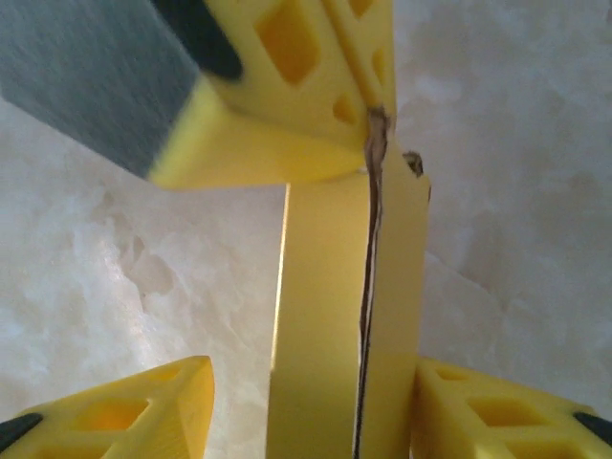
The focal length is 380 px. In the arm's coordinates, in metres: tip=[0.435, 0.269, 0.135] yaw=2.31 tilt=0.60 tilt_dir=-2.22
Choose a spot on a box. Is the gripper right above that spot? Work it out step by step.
Box: at (325, 288)
Where the gripper would land: (308, 375)
Error right in the picture ≈ 0.005 m
Error up in the picture ≈ 0.021 m
Picture right, in the arm's axes = (cos(yaw), sin(yaw)) = (cos(2.31), sin(2.31)) = (-0.674, 0.739)
Picture up, in the arm's axes = (-sin(yaw), cos(yaw)) = (-0.739, -0.674)
Move = error right × picture right + error up × picture up = 0.005 × (-0.674, 0.739) + 0.021 × (-0.739, -0.674) = (-0.019, -0.010) m
Target = tip + move = (0.435, 0.269) + (-0.019, -0.010) = (0.416, 0.259) m
Length of the move = √((-0.019)² + (-0.010)²) = 0.021 m
Lined up (within 0.02 m)? 0.021 ≥ 0.02, so no
